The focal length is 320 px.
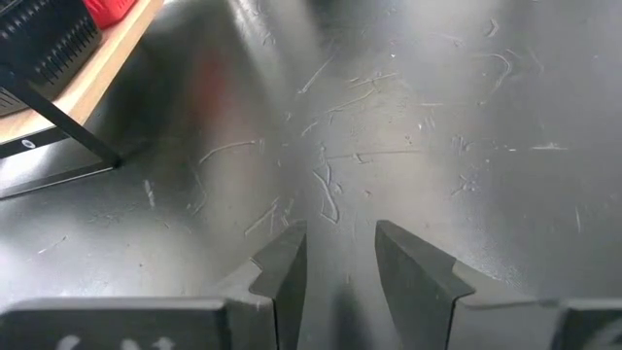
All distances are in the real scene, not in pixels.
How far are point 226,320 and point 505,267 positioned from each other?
0.292 ft

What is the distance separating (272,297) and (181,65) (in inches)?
9.87

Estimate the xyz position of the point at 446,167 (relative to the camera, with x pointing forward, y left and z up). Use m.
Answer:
(0.117, -0.050, 0.004)

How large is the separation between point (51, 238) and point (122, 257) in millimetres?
66

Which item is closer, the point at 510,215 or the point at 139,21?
the point at 510,215

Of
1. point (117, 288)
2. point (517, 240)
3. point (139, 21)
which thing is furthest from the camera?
point (139, 21)

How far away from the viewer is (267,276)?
0.066m

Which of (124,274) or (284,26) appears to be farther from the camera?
(284,26)

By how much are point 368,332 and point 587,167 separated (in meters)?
0.088

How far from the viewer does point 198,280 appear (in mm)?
137

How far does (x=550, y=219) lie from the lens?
9.6 cm

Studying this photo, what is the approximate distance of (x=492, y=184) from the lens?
0.354 ft

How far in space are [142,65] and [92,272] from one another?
7.83 inches

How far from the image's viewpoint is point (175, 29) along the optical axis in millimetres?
303

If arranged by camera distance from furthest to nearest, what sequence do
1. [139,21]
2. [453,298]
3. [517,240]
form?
[139,21] → [517,240] → [453,298]

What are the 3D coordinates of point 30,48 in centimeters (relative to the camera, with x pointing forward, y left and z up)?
(21.3, 19.3, 8.8)

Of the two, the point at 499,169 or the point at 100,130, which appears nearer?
the point at 499,169

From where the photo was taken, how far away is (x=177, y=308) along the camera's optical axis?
0.115ft

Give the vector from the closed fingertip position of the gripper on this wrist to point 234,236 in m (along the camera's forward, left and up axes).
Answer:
(0.028, 0.045, -0.007)

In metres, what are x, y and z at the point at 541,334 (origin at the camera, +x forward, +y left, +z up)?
(0.038, -0.028, -0.019)

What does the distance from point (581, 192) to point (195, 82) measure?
0.231 meters

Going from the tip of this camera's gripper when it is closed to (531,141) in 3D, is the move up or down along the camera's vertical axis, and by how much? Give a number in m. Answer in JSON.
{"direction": "up", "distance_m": 0.032}

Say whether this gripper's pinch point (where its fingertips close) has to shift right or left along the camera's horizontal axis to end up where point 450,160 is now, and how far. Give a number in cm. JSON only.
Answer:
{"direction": "right", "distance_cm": 4.1}

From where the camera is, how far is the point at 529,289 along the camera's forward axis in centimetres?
8.9

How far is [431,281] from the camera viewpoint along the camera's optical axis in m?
0.065

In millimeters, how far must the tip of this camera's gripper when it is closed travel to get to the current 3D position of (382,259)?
19

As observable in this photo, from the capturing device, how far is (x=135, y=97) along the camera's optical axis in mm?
253
